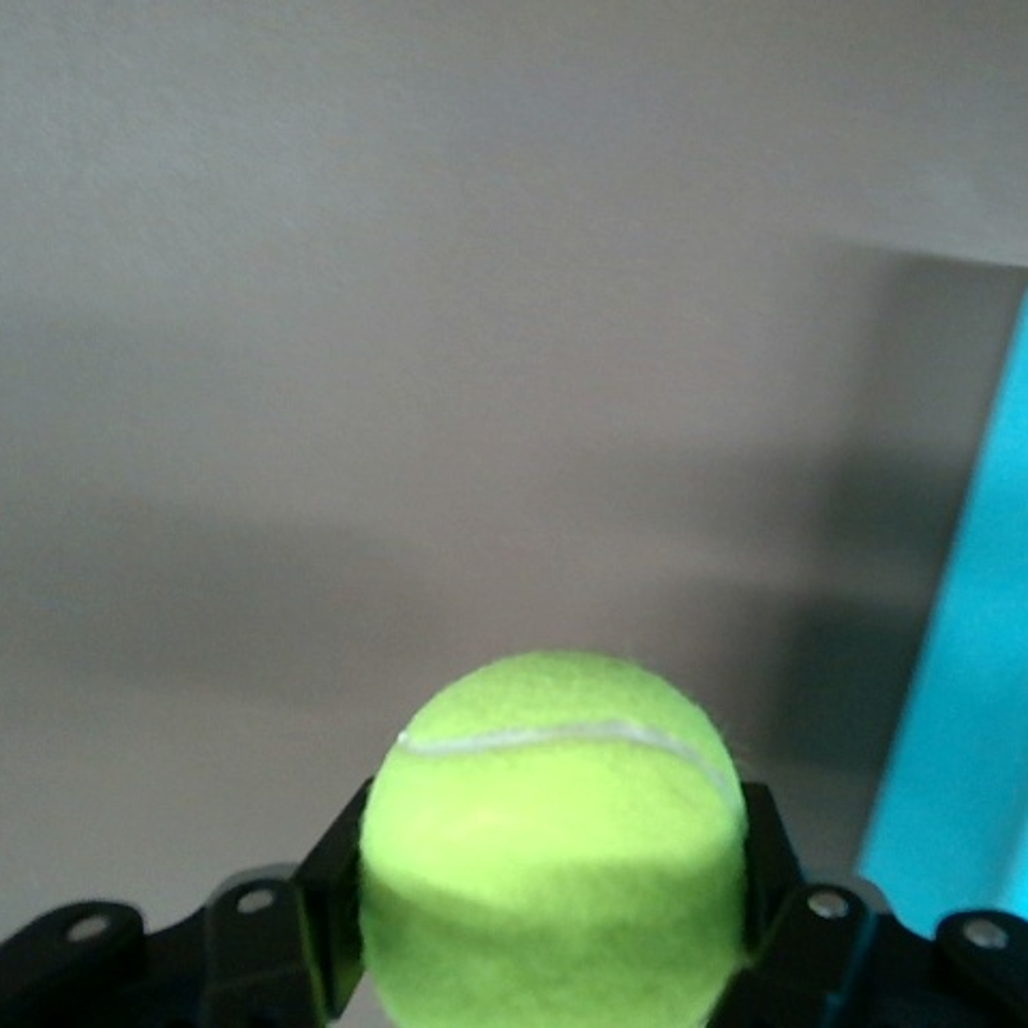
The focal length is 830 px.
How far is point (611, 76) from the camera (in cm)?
25.6
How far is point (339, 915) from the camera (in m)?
0.124
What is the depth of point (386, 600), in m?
0.293
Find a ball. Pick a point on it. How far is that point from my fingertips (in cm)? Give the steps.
Where the fingertips would meet: pixel (571, 819), depth ≈ 16.4 cm
Ball: pixel (553, 823), depth ≈ 11.7 cm
Ahead = object depth - fingertip depth = 11.7 - 16.4 = -4.7 cm
Right of the fingertips ≈ 0.0 cm
Down from the fingertips ≈ -1.6 cm
Total distance = sqrt(ahead^2 + right^2 + down^2) = sqrt((-4.7)^2 + 0.0^2 + (-1.6)^2) = 5.0 cm
